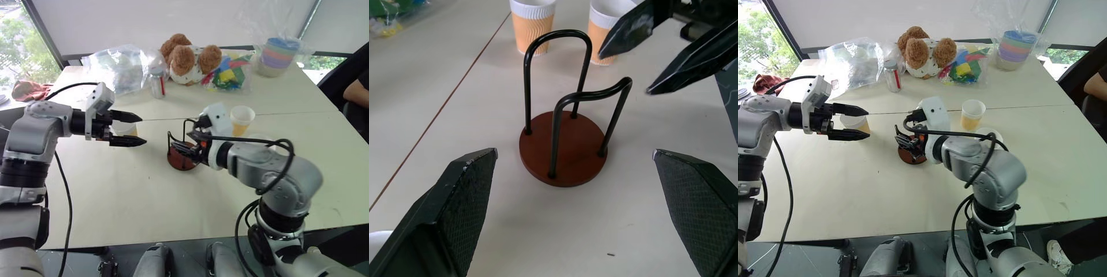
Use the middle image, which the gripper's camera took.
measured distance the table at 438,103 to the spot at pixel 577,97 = 21.4 cm
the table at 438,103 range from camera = 28.8 cm
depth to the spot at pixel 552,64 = 35.2 cm
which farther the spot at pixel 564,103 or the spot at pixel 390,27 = The spot at pixel 390,27
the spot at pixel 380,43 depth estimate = 33.9 cm
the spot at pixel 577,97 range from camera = 14.7 cm
